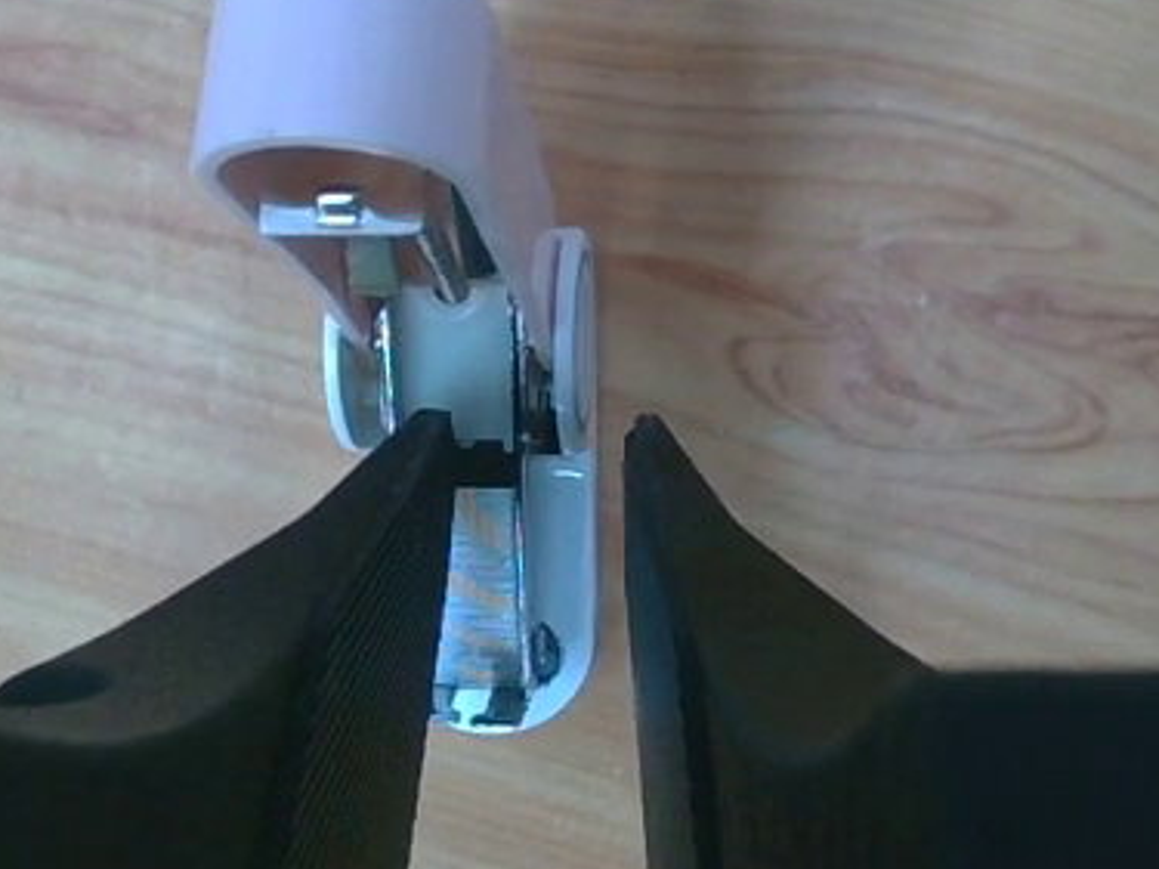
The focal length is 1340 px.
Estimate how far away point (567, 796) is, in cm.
17.9
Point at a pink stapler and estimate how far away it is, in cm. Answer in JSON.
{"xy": [366, 153], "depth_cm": 11.4}
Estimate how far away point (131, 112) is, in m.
0.17
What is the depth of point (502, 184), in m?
0.12
